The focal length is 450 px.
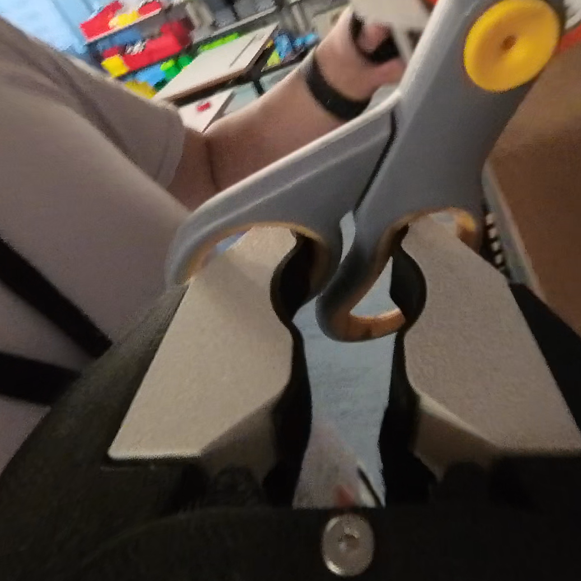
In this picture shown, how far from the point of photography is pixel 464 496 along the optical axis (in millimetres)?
59

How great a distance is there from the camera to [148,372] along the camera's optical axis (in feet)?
0.27

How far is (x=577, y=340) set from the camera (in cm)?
7.6

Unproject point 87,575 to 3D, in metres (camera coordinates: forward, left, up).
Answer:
(0.056, 0.021, -0.029)

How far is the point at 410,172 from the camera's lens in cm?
9.3

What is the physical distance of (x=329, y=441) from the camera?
0.34 meters

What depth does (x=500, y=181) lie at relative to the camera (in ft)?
0.76

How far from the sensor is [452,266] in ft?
0.31

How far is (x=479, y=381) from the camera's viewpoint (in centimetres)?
7.2

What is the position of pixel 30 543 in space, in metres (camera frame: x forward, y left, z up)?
(0.064, 0.030, -0.029)

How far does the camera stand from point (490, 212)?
24.4 centimetres

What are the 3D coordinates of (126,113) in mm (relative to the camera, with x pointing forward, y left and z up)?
(363, 126, 143)
